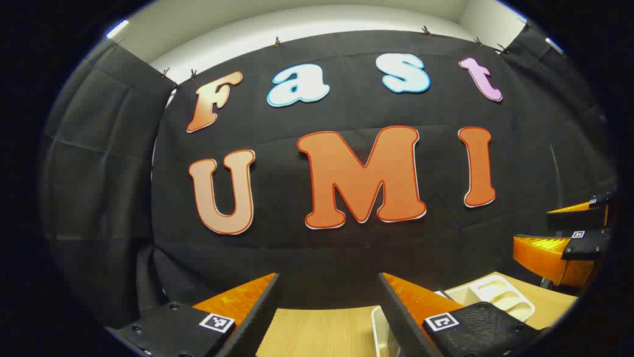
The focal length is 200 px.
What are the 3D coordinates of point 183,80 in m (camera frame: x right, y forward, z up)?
(-0.693, 0.707, 0.588)

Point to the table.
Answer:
(314, 343)

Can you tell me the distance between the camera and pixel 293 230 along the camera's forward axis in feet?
1.98

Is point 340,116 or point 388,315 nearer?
point 388,315

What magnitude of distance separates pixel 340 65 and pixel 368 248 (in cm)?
75.4

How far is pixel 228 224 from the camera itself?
0.64 m

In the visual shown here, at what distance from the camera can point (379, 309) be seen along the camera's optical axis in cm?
35.1

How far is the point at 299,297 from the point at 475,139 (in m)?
0.91

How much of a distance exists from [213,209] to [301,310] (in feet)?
1.89

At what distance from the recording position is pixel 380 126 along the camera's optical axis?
58.1cm

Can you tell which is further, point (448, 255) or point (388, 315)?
point (448, 255)

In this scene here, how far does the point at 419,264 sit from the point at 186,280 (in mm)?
1051

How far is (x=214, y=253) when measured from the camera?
652 mm

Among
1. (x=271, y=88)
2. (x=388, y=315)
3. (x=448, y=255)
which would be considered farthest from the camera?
(x=271, y=88)

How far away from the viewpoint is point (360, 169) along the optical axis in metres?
0.58

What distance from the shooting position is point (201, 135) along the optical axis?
0.67 metres

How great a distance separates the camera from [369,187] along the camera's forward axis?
22.40 inches

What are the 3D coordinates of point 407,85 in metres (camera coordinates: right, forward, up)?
(0.322, 0.579, 0.392)
